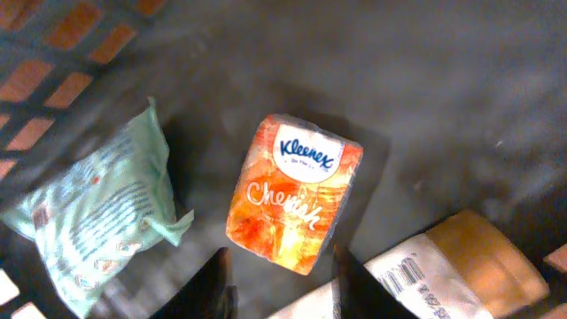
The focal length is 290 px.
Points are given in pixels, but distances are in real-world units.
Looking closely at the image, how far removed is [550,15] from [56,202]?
282mm

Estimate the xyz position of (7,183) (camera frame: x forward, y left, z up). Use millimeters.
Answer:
(176, 172, -14)

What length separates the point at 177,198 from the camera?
18.6cm

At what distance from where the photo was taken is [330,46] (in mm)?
165

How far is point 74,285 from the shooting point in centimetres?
15.7

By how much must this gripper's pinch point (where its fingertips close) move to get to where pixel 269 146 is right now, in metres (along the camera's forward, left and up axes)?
(0.043, 0.006, 0.040)

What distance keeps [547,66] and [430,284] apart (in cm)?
13.0

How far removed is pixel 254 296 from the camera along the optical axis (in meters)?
0.187

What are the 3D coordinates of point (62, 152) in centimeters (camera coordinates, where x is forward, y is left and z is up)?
(18.1, 14.2, 0.5)

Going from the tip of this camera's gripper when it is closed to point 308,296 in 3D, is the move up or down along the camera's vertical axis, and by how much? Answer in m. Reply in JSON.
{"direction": "down", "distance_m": 0.049}

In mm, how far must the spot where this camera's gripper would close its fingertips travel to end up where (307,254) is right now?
51

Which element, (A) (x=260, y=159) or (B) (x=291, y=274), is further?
(B) (x=291, y=274)

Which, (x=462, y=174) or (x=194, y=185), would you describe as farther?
(x=194, y=185)

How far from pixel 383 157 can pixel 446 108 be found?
4.4cm

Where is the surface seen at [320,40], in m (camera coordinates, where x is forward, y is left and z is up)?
(0.165, -0.020, 0.069)

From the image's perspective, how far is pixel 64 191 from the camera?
0.157 metres

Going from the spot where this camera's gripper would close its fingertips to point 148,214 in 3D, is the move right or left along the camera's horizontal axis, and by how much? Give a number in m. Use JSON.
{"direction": "left", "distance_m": 0.063}

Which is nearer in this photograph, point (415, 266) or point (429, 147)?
point (415, 266)

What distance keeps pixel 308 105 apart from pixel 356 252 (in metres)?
0.093

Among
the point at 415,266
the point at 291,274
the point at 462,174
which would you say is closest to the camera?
the point at 415,266

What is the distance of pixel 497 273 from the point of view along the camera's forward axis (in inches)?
4.87

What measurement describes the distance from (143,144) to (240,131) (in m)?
0.056

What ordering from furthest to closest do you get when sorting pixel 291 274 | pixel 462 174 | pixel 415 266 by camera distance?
pixel 291 274 > pixel 462 174 > pixel 415 266

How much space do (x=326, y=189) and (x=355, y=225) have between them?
0.168ft

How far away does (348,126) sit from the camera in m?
0.169

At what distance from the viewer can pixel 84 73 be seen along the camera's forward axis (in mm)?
149

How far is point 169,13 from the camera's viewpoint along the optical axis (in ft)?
0.515
